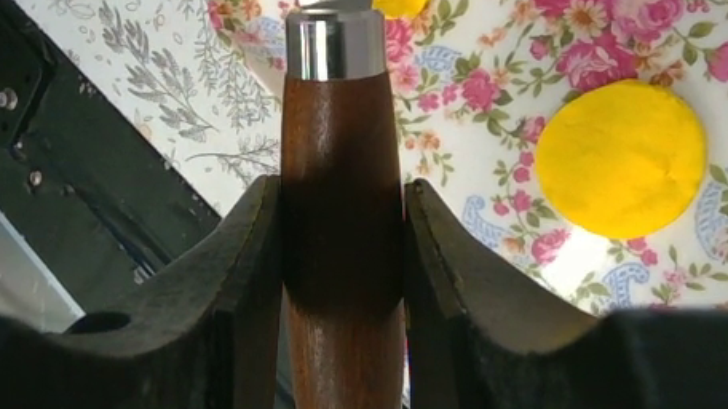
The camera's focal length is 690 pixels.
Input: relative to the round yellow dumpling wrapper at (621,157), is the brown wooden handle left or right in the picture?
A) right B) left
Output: B
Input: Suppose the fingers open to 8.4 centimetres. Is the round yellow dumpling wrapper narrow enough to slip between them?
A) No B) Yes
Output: B
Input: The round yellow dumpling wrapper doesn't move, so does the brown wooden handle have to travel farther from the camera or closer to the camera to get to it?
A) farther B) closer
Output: A
